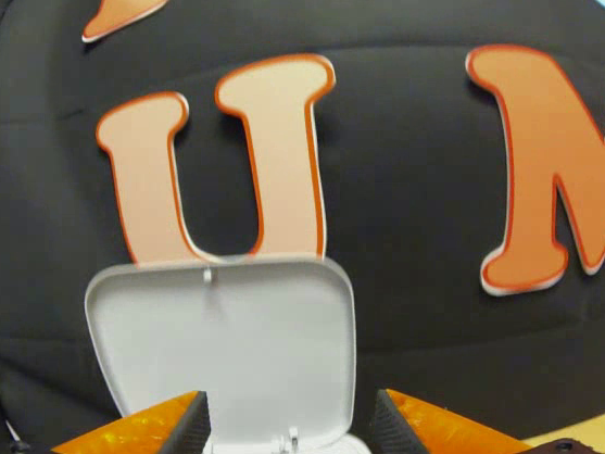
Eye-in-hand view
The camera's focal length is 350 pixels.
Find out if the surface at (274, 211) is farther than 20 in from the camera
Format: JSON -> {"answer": false}
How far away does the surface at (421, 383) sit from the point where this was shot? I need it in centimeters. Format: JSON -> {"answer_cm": 37.0}
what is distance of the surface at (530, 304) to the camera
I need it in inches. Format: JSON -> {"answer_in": 13.2}
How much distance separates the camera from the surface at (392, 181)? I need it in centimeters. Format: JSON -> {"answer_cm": 34.0}
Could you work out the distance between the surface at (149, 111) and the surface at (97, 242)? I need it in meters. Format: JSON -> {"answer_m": 0.229}
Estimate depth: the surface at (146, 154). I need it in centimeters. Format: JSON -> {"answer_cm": 40.5}
